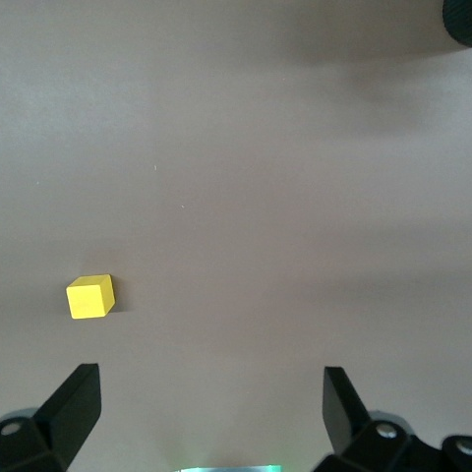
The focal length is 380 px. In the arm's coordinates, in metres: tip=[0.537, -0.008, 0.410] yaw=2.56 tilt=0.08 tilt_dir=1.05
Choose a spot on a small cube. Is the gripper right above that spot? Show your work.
Small cube: pixel (91, 298)
Spot straight below the gripper: (228, 223)
Offset right in the picture ≈ -0.192 m
Offset up in the picture ≈ -0.095 m
Picture right, in the arm's axes = (cos(yaw), sin(yaw)) = (cos(2.56), sin(2.56)) = (-0.836, 0.549)
Picture up, in the arm's axes = (-sin(yaw), cos(yaw)) = (-0.549, -0.836)
Move = offset right · picture right + offset up · picture up = -0.192 · (-0.836, 0.549) + (-0.095) · (-0.549, -0.836) = (0.213, -0.026) m
New position = tip + move = (0.537, -0.008) + (0.213, -0.026) = (0.750, -0.034) m
Distance to move = √(0.213² + (-0.026)²) = 0.215 m
Lined up (within 0.02 m)? 0.215 ≥ 0.02, so no
